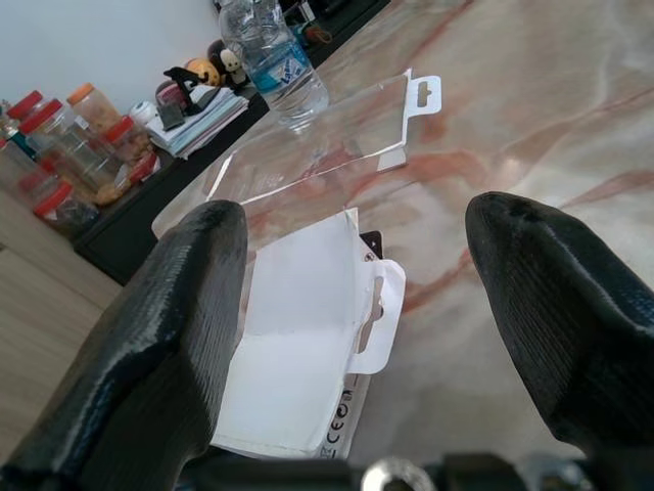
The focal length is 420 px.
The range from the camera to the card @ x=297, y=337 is twenty centimetres.
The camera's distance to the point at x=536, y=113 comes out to twenty-two centimetres.
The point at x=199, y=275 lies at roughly six centimetres from the camera.
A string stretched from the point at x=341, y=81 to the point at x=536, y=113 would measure twenty-three centimetres.
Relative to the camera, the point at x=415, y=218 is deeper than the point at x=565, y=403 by fifteen centimetres.
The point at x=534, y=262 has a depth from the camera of seven centimetres.
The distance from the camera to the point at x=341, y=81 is forty centimetres.
